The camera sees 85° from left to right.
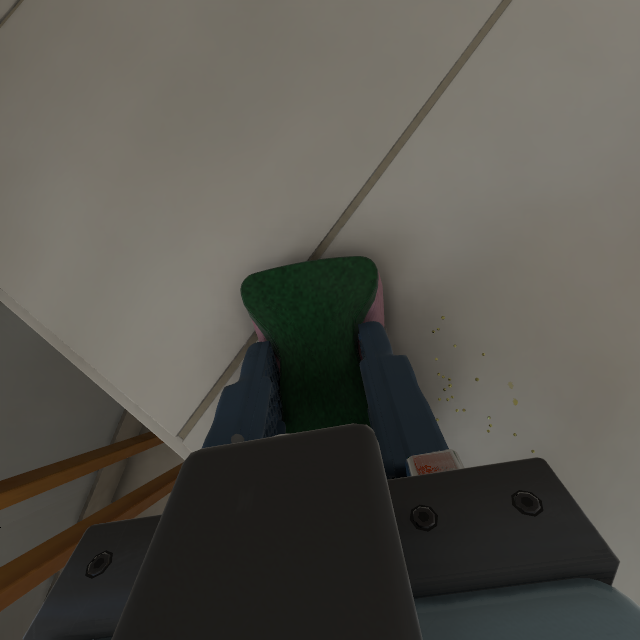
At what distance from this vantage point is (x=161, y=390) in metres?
0.182

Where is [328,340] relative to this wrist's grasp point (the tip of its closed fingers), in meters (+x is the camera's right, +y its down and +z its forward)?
(0.004, -0.008, -0.009)

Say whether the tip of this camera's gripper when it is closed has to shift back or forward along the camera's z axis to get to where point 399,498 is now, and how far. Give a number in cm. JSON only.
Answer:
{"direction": "back", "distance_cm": 9.3}

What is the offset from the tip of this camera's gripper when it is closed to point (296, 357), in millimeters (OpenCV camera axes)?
(-10, -1, -8)

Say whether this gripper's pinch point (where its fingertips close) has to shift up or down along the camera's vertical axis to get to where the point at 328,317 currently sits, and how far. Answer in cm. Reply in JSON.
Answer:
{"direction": "up", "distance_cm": 1.8}

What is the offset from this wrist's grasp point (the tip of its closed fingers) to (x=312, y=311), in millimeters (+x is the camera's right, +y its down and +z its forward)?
(-3, -21, -7)

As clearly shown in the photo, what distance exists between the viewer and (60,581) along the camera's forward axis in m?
0.064

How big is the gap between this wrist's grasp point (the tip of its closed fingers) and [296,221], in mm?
78

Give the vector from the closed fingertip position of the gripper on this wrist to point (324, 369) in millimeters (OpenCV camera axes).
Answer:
(2, 4, -10)

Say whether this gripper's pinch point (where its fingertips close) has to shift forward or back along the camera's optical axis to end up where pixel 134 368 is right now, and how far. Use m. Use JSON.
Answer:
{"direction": "forward", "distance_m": 0.028}

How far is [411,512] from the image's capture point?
0.203 feet

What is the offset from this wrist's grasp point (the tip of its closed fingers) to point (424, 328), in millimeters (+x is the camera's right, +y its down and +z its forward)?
(53, -13, 17)

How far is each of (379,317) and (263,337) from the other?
5.5 cm

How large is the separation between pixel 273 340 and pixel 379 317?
50mm

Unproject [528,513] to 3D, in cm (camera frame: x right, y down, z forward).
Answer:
(3.5, 3.2, 5.8)

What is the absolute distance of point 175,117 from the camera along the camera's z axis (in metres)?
0.203

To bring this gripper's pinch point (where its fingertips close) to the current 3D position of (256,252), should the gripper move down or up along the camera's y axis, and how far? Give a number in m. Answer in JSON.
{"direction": "up", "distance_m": 0.054}

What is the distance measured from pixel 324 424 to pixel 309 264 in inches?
2.72

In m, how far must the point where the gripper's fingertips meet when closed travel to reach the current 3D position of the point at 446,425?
0.071

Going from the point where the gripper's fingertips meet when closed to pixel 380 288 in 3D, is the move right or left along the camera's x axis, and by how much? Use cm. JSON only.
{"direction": "right", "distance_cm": 2.8}
